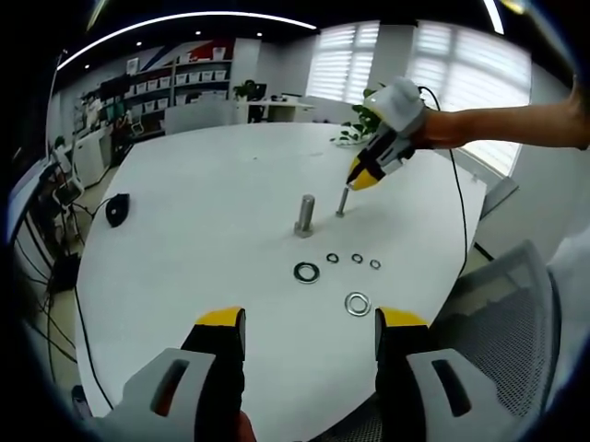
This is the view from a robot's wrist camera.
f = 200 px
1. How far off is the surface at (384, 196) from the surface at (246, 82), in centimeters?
371.1 centimetres
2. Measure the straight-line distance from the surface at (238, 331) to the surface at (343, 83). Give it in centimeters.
394.0 centimetres
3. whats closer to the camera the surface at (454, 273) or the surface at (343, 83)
the surface at (454, 273)
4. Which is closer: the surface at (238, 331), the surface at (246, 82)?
the surface at (238, 331)
